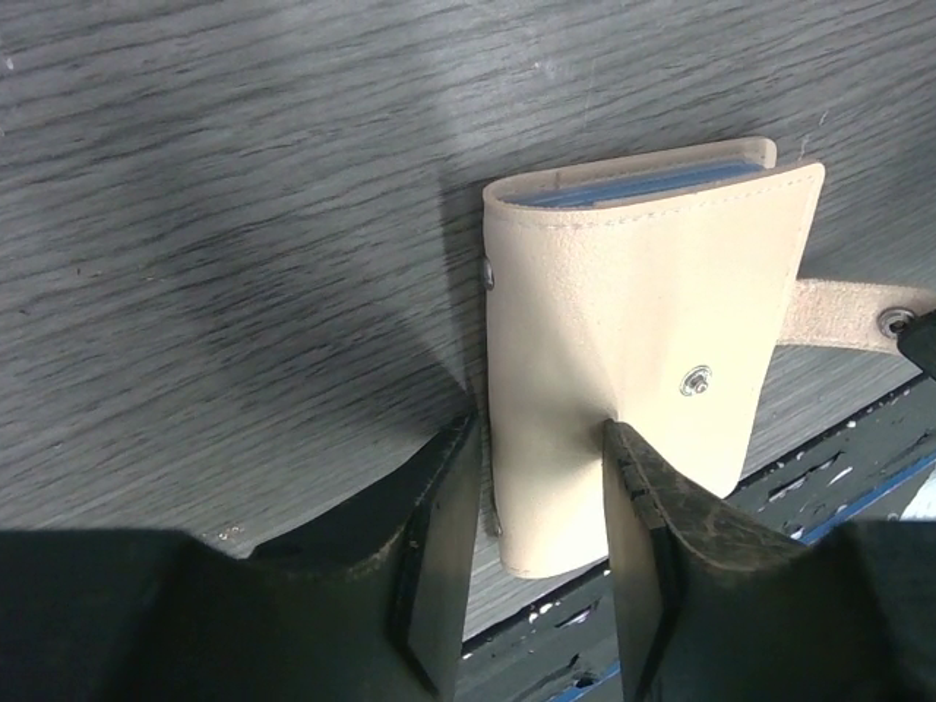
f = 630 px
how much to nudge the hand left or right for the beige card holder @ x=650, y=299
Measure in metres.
Around 0.024 m right.

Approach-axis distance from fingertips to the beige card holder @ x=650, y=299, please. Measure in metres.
0.011 m in the pointing direction.

